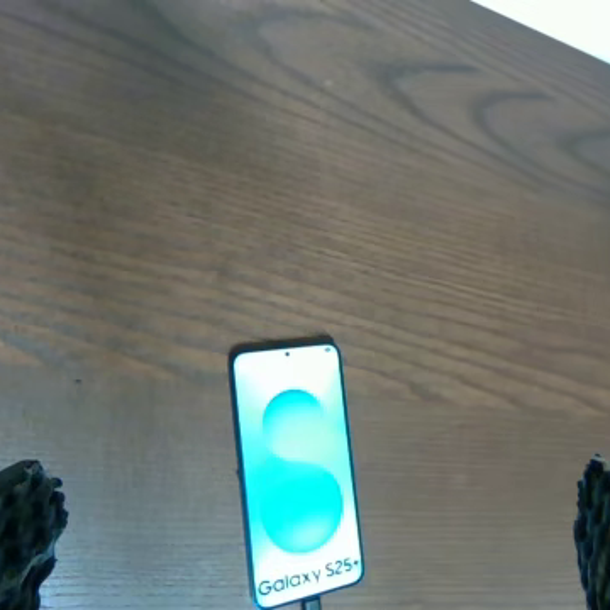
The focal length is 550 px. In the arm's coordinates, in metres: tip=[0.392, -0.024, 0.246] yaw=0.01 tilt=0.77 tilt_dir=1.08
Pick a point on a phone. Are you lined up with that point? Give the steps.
Phone: pixel (292, 426)
Spot straight below the gripper: (138, 440)
Error right in the picture ≈ 0.092 m
Error up in the picture ≈ 0.009 m
Picture right, in the arm's axes = (cos(yaw), sin(yaw)) = (cos(0.01), sin(0.01)) = (1.000, 0.010)
Picture up, in the arm's axes = (-sin(yaw), cos(yaw)) = (-0.010, 1.000)
Move = error right × picture right + error up × picture up = 0.092 × (1.000, 0.010) + 0.009 × (-0.010, 1.000) = (0.092, 0.010) m
Target = tip + move = (0.392, -0.024) + (0.092, 0.010) = (0.484, -0.014) m
Length of the move = √(0.092² + 0.010²) = 0.093 m
Lined up (within 0.02 m)? 0.093 ≥ 0.02, so no
